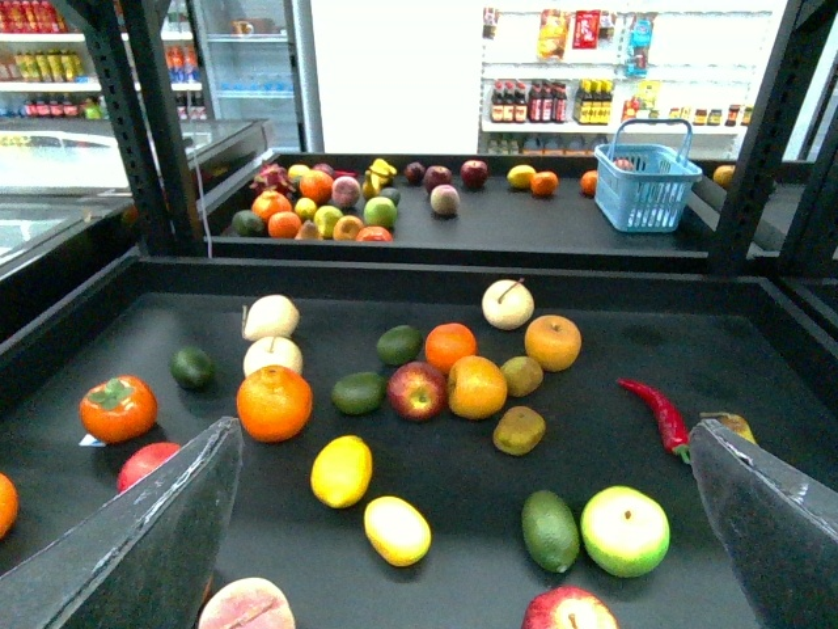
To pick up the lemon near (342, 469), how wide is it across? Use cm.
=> Approximately 8.0 centimetres.
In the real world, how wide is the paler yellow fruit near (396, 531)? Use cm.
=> Somewhere near 7.9 centimetres.
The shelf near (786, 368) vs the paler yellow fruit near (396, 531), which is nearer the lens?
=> The paler yellow fruit, I think.
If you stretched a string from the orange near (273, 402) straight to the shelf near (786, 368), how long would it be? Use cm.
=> I get 78.1 centimetres.
